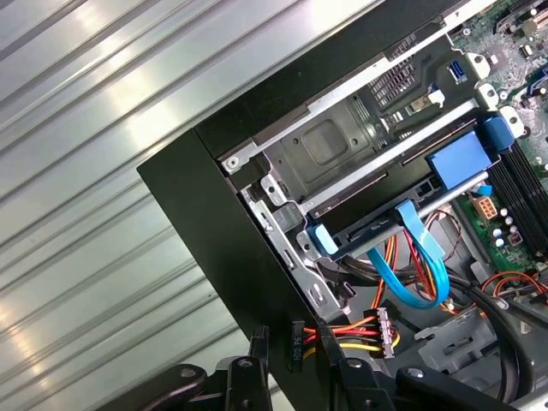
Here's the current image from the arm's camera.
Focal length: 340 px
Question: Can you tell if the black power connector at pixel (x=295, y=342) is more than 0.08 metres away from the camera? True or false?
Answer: True.

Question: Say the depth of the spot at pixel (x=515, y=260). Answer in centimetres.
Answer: 31.7 centimetres.

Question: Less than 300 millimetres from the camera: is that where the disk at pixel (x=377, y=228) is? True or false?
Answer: True.

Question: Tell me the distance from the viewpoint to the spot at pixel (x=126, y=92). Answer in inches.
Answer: 13.2 inches.

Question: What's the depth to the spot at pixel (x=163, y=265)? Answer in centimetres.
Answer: 35.0 centimetres.

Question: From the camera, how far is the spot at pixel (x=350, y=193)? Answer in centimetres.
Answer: 18.3 centimetres.

